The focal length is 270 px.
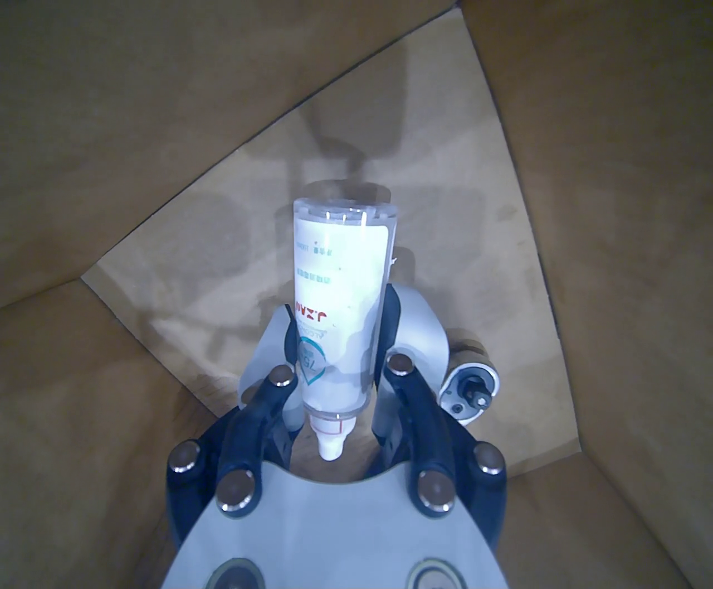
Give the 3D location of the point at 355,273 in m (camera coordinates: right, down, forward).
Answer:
(0.003, -0.008, 0.099)

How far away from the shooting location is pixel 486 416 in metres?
0.18

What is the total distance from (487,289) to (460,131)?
8.1 centimetres

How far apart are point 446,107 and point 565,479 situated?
26.6cm

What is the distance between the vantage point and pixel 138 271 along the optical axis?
0.463 feet

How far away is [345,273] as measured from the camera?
3.89 inches

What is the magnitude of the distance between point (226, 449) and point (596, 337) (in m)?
0.16

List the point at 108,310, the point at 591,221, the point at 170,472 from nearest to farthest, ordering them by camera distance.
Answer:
the point at 170,472
the point at 591,221
the point at 108,310

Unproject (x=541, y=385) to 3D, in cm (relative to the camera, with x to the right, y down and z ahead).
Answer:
(13.2, 5.9, 17.4)

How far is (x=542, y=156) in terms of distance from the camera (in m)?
0.10

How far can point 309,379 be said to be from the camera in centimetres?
11.2

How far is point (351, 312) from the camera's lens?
0.332 feet

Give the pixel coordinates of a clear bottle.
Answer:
[340, 263]

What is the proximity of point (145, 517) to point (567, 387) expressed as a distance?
257 mm

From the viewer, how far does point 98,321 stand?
142mm

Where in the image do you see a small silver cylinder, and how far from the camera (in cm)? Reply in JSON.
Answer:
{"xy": [469, 384], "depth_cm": 14.7}

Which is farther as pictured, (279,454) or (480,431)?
(480,431)

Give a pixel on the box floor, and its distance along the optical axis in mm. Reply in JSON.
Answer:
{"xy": [446, 222], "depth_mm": 131}

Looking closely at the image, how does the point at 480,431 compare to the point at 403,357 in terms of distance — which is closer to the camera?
the point at 403,357

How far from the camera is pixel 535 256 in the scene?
0.14 meters
